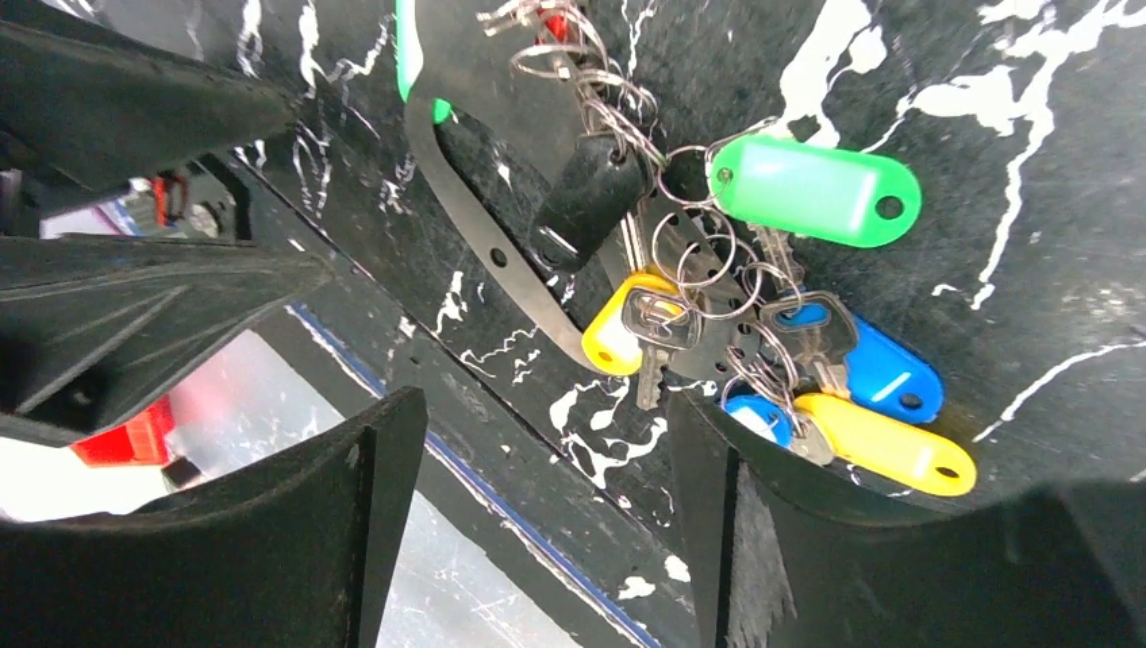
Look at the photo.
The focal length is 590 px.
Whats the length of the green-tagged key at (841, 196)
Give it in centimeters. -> It comes to about 5cm.
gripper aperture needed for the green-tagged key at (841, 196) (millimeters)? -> 20mm, roughly.
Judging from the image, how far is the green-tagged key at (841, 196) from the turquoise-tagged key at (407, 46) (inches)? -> That's roughly 6in.
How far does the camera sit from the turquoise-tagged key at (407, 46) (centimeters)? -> The depth is 19cm.
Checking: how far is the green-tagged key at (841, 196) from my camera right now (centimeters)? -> I'd estimate 14cm.
